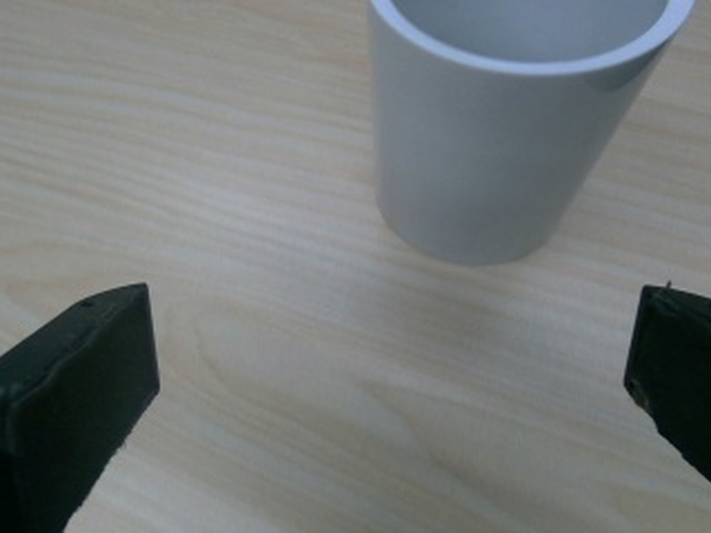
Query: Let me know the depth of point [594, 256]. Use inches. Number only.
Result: 7.8
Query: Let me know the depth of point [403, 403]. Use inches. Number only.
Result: 6.8
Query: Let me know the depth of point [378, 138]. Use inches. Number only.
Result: 6.8
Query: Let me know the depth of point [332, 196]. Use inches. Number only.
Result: 8.6
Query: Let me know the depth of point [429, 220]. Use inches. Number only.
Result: 7.1
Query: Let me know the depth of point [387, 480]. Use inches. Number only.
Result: 6.3
